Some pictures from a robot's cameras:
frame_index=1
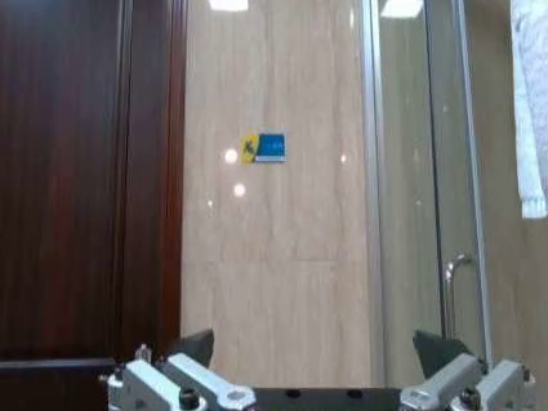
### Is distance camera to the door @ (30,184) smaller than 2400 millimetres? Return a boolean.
True

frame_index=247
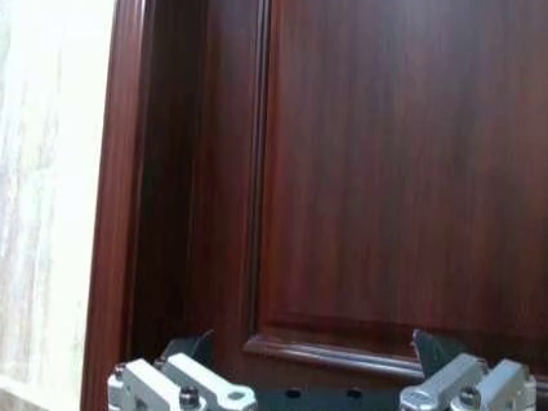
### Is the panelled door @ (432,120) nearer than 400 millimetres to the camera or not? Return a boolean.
False

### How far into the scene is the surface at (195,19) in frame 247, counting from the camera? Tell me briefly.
703 millimetres, roughly.

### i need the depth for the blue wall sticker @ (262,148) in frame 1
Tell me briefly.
I'd say 1166 millimetres.

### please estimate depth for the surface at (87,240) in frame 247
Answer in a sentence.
The camera is 678 millimetres from the surface at (87,240) in frame 247.

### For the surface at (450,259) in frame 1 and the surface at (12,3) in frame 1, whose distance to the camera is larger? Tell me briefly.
The surface at (12,3) in frame 1 is further.

